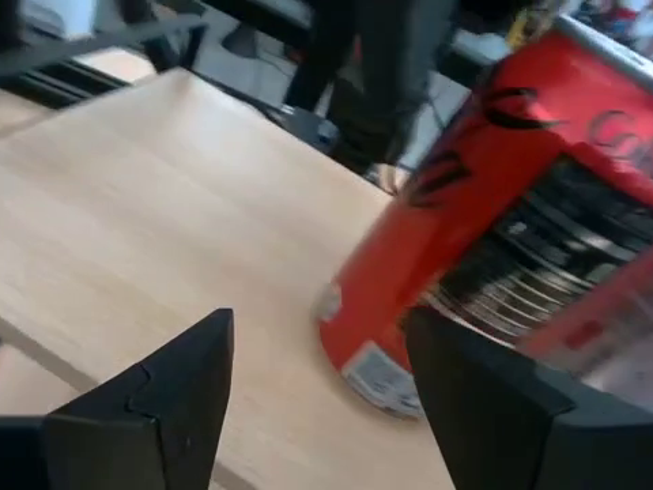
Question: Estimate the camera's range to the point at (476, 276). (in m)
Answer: Roughly 0.119 m.

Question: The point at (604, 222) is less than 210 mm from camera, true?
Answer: yes

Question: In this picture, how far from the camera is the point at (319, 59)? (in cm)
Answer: The point at (319, 59) sits about 77.6 cm away.

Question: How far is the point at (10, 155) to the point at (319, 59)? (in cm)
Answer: About 68.8 cm apart.

